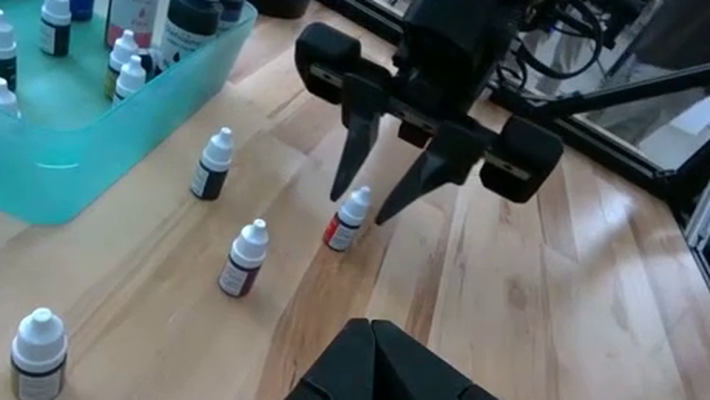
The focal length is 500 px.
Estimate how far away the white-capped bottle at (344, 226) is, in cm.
34.3
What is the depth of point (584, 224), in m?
0.547
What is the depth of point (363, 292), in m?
0.325
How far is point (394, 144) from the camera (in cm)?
49.4
